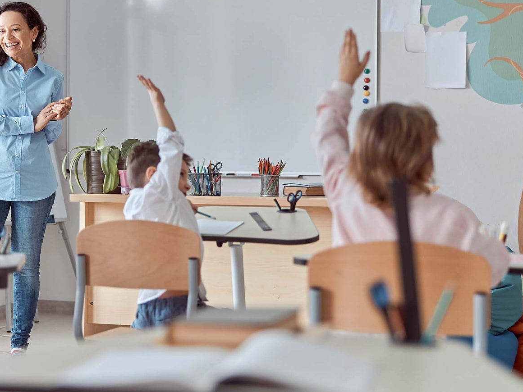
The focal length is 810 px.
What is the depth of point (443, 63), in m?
4.31
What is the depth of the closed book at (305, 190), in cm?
369.1
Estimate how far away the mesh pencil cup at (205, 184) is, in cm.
395.5
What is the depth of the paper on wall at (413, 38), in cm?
434.8
